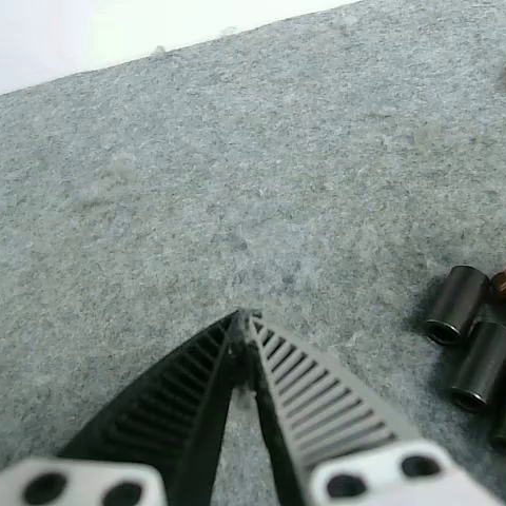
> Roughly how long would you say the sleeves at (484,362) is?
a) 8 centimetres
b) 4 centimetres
b
